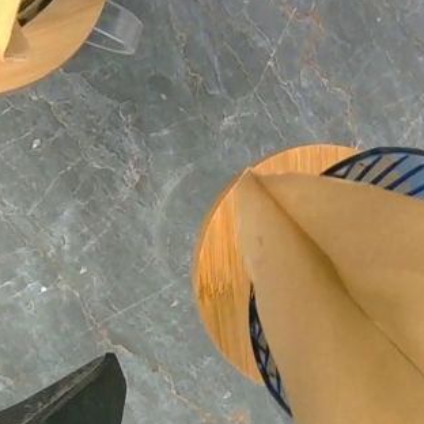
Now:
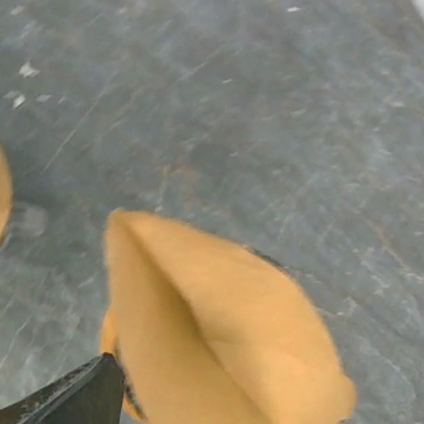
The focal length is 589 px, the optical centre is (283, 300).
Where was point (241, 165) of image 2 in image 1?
[382, 36]
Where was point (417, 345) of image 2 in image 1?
out of view
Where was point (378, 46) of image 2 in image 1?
out of view
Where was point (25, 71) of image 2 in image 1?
out of view
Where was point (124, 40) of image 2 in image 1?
out of view
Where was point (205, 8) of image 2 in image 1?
out of view
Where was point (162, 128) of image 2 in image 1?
out of view
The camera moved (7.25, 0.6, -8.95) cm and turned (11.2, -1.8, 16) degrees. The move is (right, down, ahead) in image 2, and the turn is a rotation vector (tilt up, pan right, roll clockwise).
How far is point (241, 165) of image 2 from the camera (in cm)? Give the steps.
Match in image 1: (382, 36)
Lens distortion: small
Without the rotation = (382, 36) rotated by (-11.2, 1.8, -16) degrees = (337, 145)
Disparity in x = 337 - 241 = 96 px
Pixels from centre = 337 - 283 = 54 px
Depth = (focal length * move right - pixels from centre * move ahead) / disparity = (589 * 7.25 - 54 * (-8.95)) / 96 = (4270.25 - (-483.3)) / 96 = 4753.55 / 96 = 49.5 cm
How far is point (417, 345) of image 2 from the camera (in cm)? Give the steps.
Match in image 1: out of view, so can't triangulate
Estimated depth ≈ 54.2 cm
